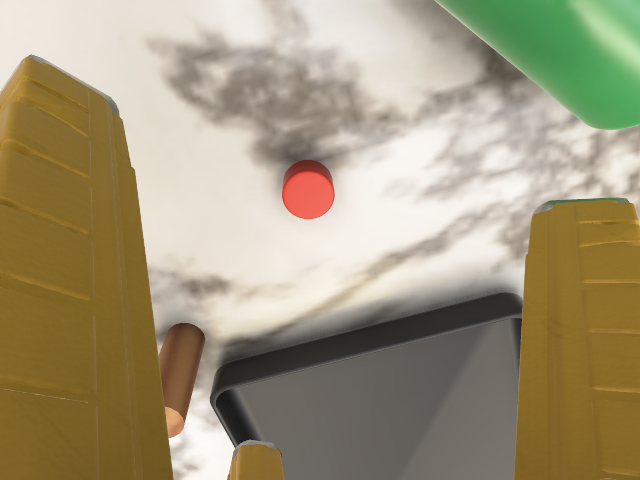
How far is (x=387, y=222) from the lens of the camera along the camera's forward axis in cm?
21.2

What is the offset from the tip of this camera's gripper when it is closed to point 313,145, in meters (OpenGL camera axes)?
(0.002, 0.048, -0.060)

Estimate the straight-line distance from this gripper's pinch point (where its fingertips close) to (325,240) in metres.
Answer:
0.08

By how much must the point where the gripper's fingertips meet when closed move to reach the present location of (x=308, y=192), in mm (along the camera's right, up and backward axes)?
(0, 30, -55)

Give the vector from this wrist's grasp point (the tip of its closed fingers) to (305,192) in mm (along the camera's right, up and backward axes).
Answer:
(-1, 30, -55)

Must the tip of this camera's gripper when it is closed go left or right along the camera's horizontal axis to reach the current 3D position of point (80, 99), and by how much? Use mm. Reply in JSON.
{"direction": "left", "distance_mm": 41}

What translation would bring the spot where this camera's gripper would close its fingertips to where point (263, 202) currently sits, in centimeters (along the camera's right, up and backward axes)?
(-1.9, 2.7, -7.0)

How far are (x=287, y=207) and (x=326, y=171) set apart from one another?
2.0cm

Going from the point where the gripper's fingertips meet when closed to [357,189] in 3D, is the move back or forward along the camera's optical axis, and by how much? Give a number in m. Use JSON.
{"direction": "forward", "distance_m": 0.069}

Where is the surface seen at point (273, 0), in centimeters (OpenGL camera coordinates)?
(-1.6, 8.1, -17.1)

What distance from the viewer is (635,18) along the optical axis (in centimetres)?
12.6

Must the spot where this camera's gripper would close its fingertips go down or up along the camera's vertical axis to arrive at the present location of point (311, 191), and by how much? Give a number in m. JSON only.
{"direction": "up", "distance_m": 0.030}

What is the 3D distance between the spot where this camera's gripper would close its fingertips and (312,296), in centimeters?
9.4

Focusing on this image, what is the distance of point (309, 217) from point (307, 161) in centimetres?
2.2

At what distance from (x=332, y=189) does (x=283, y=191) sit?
1.8 centimetres

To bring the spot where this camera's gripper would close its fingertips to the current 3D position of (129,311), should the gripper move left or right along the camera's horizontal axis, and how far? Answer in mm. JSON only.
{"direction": "left", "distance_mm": 22}

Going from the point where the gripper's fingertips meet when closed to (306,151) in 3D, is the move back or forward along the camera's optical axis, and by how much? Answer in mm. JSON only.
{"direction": "forward", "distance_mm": 61}

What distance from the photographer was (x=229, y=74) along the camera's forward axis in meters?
0.18

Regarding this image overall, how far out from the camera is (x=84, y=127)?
0.09 meters

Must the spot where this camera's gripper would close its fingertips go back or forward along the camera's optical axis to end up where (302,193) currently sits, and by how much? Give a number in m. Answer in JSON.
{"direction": "forward", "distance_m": 0.055}
